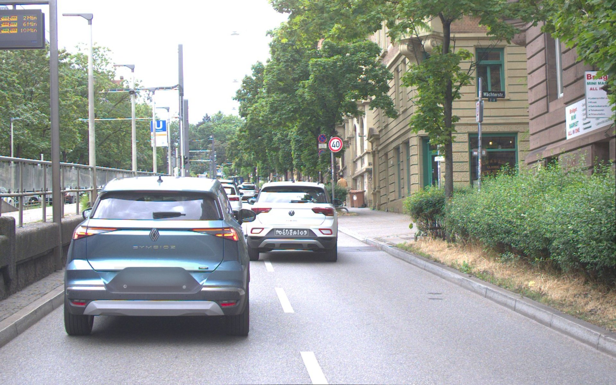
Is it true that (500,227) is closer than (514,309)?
No

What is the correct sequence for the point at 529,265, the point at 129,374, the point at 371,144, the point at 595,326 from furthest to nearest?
1. the point at 371,144
2. the point at 529,265
3. the point at 595,326
4. the point at 129,374

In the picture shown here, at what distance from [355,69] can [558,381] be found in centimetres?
3610

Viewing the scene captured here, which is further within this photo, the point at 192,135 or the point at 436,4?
the point at 192,135

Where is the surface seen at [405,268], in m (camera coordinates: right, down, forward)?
(1.83, 1.45, 20.18)

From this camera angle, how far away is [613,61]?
10.3 meters

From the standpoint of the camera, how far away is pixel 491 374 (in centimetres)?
895

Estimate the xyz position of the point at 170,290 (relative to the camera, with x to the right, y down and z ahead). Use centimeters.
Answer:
(-117, 88, 956)

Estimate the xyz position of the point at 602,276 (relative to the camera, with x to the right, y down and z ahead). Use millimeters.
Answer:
(3431, 1010, 12714)

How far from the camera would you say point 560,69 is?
25.3m

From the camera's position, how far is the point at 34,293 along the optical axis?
13404 mm

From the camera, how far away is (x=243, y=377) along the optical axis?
8.68 m

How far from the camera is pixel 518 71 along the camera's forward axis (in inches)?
1696

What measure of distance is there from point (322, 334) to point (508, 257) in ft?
21.8

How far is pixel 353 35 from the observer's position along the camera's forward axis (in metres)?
21.0

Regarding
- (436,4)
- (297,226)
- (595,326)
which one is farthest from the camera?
(297,226)

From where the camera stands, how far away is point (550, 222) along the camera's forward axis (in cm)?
1289

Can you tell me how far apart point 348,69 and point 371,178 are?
57.7 feet

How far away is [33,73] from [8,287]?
70.3 metres

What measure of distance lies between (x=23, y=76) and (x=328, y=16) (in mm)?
56074

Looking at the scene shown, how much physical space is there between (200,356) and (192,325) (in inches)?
12.1

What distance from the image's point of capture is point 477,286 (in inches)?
630

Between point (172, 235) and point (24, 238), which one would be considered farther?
point (24, 238)
